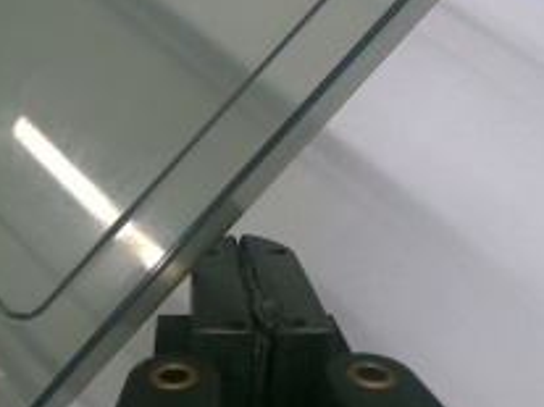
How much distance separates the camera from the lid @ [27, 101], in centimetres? 12.0 centimetres or so.
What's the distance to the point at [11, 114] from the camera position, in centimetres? It's 11.8 centimetres away.
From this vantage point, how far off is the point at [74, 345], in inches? About 3.6 inches.
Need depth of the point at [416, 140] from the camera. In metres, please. 0.151 metres.
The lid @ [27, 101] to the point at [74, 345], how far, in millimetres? They're about 58 millimetres apart.
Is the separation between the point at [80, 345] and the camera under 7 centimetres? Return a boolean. false
